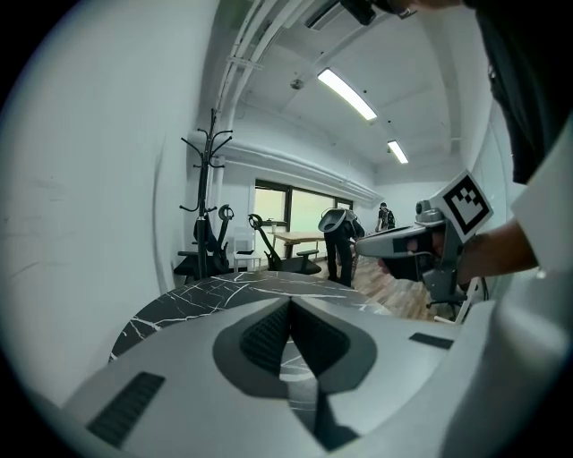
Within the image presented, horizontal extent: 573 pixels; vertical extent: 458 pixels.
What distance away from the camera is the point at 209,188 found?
1804mm

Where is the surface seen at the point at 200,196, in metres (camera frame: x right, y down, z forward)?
(-0.566, -0.210, 0.804)

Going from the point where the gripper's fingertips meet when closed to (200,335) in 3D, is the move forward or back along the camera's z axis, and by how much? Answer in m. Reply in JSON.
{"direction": "back", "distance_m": 0.062}

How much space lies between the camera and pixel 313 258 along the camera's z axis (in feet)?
11.042

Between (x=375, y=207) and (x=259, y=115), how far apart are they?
14.723ft

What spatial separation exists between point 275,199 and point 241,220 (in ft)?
3.221

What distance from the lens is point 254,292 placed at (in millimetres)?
483

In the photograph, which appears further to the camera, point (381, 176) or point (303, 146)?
point (381, 176)

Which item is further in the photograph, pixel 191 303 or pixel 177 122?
pixel 177 122

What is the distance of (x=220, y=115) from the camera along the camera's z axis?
165.4 cm

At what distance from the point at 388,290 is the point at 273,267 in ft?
6.322

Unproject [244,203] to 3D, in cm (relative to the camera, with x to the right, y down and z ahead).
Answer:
(-71.8, -42.7, 229.7)

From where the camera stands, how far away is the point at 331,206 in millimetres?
3916

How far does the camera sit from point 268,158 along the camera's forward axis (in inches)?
80.20

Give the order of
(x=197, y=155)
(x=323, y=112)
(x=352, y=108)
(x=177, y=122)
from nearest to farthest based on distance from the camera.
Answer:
1. (x=177, y=122)
2. (x=197, y=155)
3. (x=352, y=108)
4. (x=323, y=112)

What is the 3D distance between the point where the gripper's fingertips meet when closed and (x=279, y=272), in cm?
63.0

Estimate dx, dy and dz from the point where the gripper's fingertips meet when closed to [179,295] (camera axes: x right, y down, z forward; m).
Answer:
(-0.385, 0.189, 0.266)

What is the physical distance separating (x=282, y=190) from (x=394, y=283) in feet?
9.670

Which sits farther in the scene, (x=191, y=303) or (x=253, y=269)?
(x=253, y=269)

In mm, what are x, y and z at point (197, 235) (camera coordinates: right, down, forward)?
(-599, 55, 821)

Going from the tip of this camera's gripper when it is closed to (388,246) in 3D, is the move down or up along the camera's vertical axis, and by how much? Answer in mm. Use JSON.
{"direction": "up", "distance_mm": 28}

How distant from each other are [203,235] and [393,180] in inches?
209.02

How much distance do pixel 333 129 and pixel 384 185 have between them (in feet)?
8.930

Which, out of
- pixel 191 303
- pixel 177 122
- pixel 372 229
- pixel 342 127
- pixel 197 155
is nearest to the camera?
pixel 191 303

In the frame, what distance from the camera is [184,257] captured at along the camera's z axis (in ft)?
5.172

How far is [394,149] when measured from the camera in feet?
7.627

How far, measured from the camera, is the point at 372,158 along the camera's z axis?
3756mm
